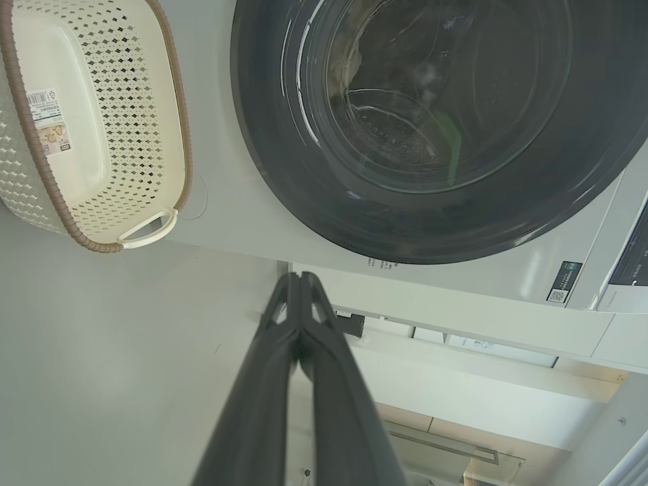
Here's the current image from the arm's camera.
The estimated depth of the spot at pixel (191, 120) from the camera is 47.9 cm.
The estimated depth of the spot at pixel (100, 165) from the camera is 46.1 cm.
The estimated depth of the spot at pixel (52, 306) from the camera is 42.7 cm.
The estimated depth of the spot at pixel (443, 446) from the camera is 372.3 cm.
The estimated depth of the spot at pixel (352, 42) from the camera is 42.7 cm.
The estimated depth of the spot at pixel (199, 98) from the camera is 46.1 cm.
